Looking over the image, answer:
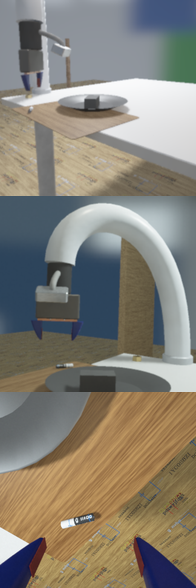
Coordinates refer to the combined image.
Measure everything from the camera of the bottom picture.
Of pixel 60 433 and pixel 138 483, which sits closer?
pixel 60 433

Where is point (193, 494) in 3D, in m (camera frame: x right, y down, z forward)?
(0.561, 0.026, 0.878)

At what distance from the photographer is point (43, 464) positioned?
0.180m

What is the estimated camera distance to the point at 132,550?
1.039m

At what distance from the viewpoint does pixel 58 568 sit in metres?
1.113

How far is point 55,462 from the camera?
0.179 metres

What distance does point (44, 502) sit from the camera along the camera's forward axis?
0.198m

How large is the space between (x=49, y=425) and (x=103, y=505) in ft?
0.359

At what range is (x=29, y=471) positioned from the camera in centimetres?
18.4

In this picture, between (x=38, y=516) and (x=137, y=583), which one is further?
(x=137, y=583)

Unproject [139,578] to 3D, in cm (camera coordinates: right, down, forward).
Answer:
(32.2, 68.0, 114.3)

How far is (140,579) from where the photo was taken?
1.149m

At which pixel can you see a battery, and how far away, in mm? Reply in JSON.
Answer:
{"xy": [77, 520], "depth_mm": 197}

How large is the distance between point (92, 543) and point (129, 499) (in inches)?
35.58

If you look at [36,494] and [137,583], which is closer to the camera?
[36,494]

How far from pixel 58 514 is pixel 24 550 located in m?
0.096

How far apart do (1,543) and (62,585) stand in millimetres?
1171

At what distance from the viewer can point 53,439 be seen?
0.490 ft
